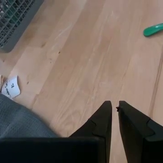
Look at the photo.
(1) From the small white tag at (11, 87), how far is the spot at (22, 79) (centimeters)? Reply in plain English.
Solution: The spot at (22, 79) lies at a distance from the small white tag at (11, 87) of about 2.6cm.
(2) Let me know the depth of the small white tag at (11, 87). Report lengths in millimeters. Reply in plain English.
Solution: The estimated depth of the small white tag at (11, 87) from the camera is 304mm.
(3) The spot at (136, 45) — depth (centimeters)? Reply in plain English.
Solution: The camera is separated from the spot at (136, 45) by 25.6cm.
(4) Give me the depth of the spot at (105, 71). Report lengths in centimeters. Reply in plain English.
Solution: The distance from the camera to the spot at (105, 71) is 25.3cm.
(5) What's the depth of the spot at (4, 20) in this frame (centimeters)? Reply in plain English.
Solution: From the lens, the spot at (4, 20) is about 35.5cm away.
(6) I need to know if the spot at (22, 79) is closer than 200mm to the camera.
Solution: No.
